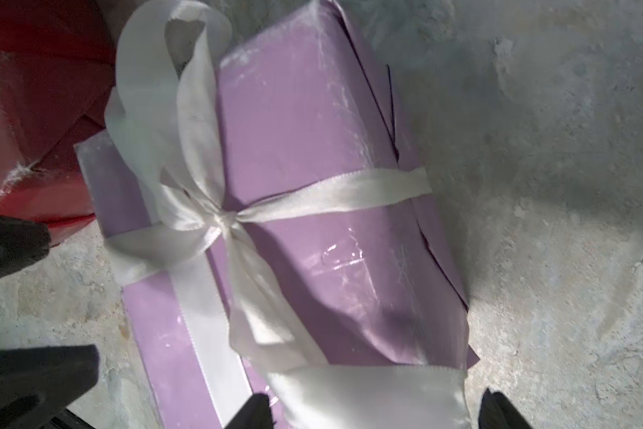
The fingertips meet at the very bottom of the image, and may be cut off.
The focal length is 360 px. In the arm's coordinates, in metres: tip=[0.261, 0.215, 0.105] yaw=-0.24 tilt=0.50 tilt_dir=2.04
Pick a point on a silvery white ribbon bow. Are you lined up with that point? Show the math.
Silvery white ribbon bow: pixel (399, 404)
Where the gripper would land: (391, 373)
Error right in the picture ~ 0.003 m
Error up in the picture ~ -0.009 m
Picture right, in the arm's axes = (cos(yaw), sin(yaw)) = (cos(-0.24), sin(-0.24)) = (0.971, -0.238)
Picture up, in the arm's axes = (-sin(yaw), cos(yaw)) = (0.238, 0.971)
Move = error right * picture right + error up * picture up = 0.003 * (0.971, -0.238) + (-0.009) * (0.238, 0.971) = (0.001, -0.009) m
Goal = tip + move = (0.261, 0.215) + (0.001, -0.009) = (0.262, 0.206) m
Distance to move = sqrt(0.001**2 + (-0.009)**2) = 0.009 m
Lined up (within 0.02 m)? 0.009 < 0.02, so yes
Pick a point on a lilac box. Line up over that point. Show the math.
Lilac box: pixel (310, 119)
Where the gripper would land: (391, 373)
Error right in the picture ~ -0.029 m
Error up in the picture ~ 0.074 m
Picture right, in the arm's axes = (cos(yaw), sin(yaw)) = (cos(-0.24), sin(-0.24)) = (0.971, -0.238)
Picture up, in the arm's axes = (-sin(yaw), cos(yaw)) = (0.238, 0.971)
Move = error right * picture right + error up * picture up = -0.029 * (0.971, -0.238) + 0.074 * (0.238, 0.971) = (-0.011, 0.079) m
Goal = tip + move = (0.261, 0.215) + (-0.011, 0.079) = (0.250, 0.294) m
Distance to move = sqrt((-0.011)**2 + 0.079**2) = 0.080 m
Lined up before moving (within 0.02 m)? 0.080 >= 0.02, so no
